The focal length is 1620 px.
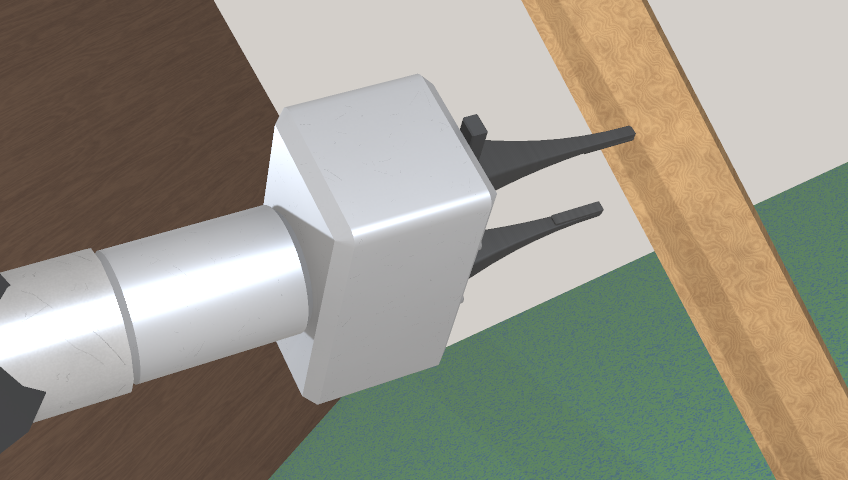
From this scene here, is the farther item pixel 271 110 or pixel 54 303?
pixel 271 110

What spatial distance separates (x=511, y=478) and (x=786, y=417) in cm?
207.2

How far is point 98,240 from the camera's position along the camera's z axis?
4448mm

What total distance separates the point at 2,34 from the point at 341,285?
4.10m

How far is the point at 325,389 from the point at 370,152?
101mm

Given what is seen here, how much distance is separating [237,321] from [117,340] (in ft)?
0.14

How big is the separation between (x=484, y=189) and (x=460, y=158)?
14 mm

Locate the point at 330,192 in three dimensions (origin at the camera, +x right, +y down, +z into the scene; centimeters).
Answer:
(-3.0, -1.5, 51.8)

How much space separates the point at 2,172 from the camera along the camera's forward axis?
4233 mm

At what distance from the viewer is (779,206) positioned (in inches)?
179.39

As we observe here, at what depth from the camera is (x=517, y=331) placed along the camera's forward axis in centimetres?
476.9

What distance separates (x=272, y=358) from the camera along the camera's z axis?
4.91m

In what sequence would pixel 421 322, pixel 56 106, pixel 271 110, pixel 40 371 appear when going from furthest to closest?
pixel 271 110, pixel 56 106, pixel 421 322, pixel 40 371

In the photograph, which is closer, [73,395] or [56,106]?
[73,395]

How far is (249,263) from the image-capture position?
1.759ft

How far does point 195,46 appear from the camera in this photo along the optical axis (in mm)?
5173

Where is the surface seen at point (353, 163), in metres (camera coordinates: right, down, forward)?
(-0.023, -0.025, 0.526)

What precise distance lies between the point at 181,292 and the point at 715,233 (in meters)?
1.09

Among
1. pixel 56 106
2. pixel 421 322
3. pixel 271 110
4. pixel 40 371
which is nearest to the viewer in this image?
pixel 40 371

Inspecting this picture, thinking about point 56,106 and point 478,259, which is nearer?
point 478,259

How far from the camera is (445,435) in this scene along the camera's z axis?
13.737ft

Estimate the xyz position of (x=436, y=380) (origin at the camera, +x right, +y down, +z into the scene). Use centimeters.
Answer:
(3.6, 40.9, 473.0)

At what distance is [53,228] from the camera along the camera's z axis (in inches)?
169.92
